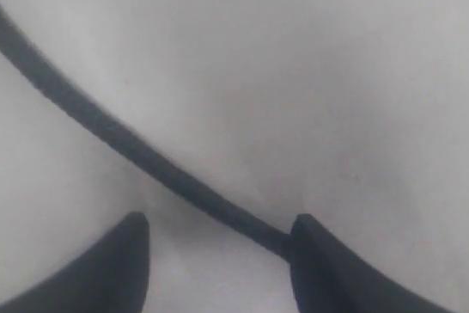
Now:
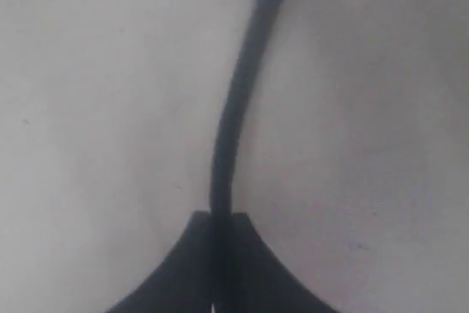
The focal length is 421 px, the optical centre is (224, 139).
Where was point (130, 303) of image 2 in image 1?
on the gripper
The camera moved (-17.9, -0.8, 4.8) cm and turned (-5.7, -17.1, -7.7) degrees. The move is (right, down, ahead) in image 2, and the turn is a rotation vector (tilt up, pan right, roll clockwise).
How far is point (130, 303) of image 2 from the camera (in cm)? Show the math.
Same point in image 1: it moves with the camera, so can't triangulate
Estimated depth ≈ 7.0 cm
